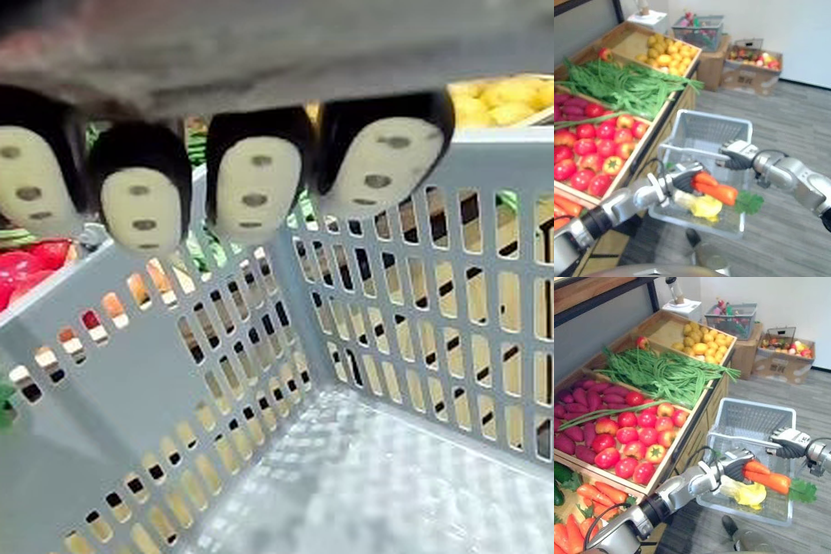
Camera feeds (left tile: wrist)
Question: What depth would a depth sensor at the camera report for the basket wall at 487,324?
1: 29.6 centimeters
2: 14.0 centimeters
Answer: 1

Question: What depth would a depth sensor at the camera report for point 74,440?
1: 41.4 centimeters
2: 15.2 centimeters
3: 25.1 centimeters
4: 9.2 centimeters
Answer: 3

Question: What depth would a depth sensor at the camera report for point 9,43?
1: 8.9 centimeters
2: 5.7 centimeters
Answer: 2

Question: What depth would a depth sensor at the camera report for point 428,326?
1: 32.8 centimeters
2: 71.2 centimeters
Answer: 1

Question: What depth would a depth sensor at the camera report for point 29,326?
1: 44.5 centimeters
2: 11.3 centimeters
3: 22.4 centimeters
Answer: 3

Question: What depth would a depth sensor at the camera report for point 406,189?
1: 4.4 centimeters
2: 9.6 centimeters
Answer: 2

